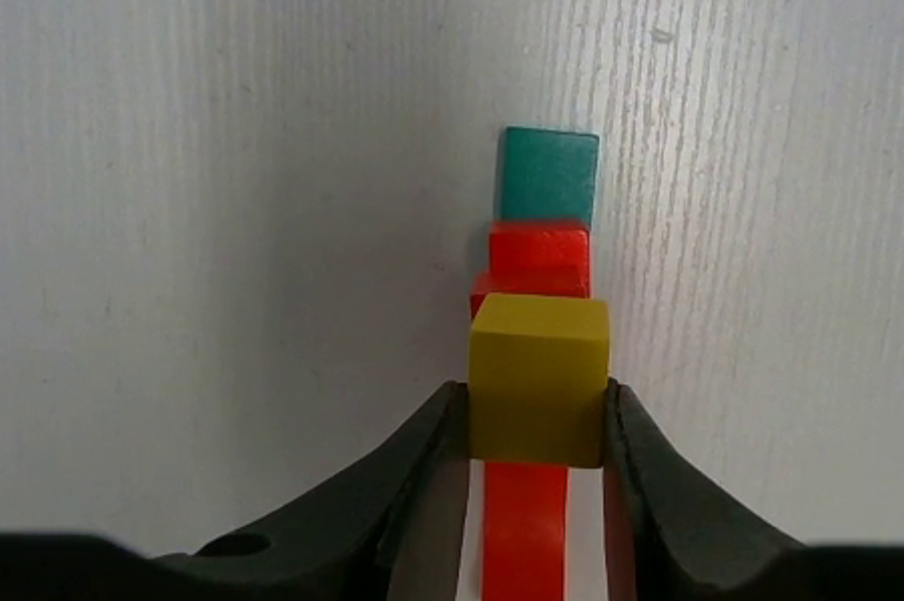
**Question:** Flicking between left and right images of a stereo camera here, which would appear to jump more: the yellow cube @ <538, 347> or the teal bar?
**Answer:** The yellow cube.

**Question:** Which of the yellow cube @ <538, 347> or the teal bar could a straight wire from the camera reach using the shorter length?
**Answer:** The yellow cube.

